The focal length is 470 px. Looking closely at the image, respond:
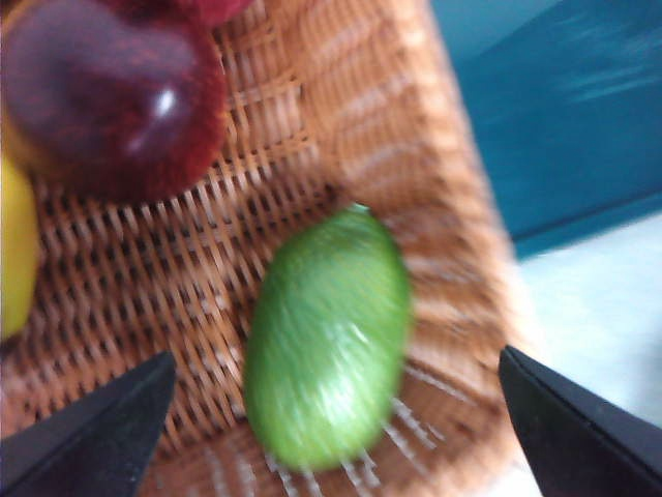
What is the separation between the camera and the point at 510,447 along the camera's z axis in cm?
15.2

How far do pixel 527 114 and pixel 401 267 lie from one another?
118 millimetres

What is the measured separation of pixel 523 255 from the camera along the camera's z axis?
0.229m

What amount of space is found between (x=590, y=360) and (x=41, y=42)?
0.854 ft

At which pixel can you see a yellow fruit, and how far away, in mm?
(13, 255), 141 mm

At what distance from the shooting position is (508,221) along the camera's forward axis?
226 millimetres

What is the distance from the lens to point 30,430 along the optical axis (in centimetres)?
8.4

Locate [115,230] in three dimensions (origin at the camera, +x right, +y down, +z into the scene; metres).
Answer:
(-0.084, -0.007, 0.178)

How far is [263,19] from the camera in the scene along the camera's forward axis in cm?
19.2

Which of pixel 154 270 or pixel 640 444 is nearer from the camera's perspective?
pixel 640 444

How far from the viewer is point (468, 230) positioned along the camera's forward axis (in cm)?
15.3

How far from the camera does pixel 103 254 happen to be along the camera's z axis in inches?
6.97

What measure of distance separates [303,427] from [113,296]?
0.089 meters

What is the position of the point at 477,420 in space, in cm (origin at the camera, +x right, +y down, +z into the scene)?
(4.6, 5.7, 15.6)

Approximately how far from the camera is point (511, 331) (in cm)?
15.4

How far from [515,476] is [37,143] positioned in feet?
0.781

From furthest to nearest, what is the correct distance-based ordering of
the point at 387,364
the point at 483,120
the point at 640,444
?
the point at 483,120, the point at 387,364, the point at 640,444

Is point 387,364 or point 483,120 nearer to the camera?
point 387,364
